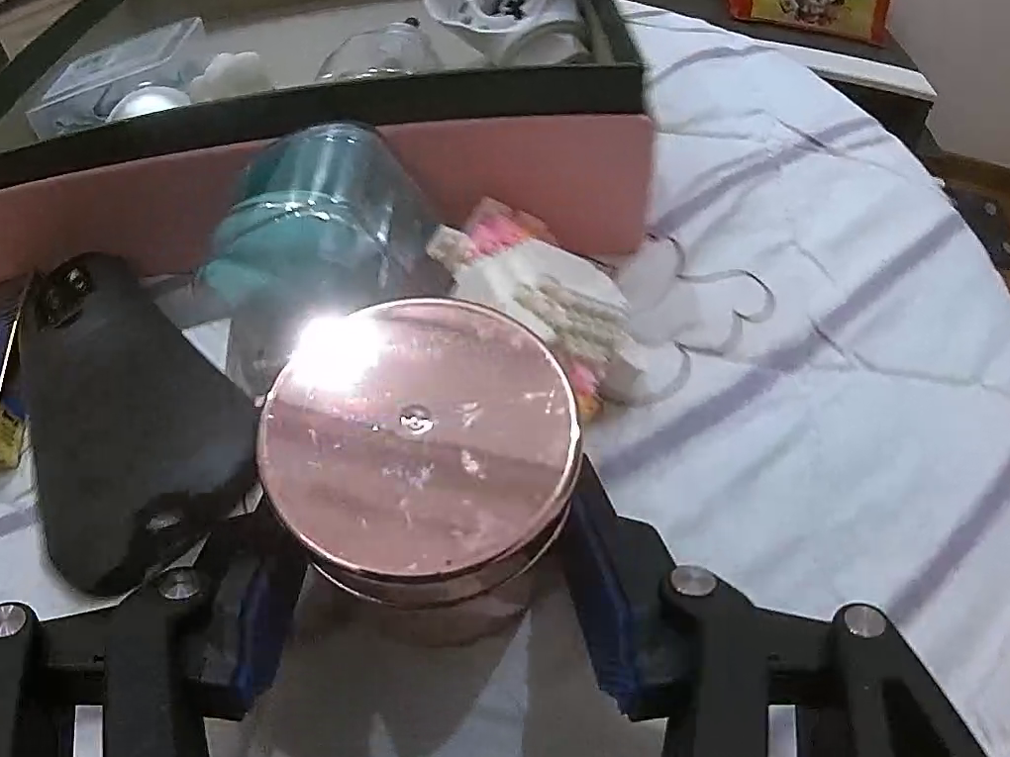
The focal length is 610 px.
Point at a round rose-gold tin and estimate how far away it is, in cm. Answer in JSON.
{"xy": [418, 443], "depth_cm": 8.5}
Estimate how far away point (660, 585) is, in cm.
7.5
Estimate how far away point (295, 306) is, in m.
0.14
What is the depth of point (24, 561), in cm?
13.0
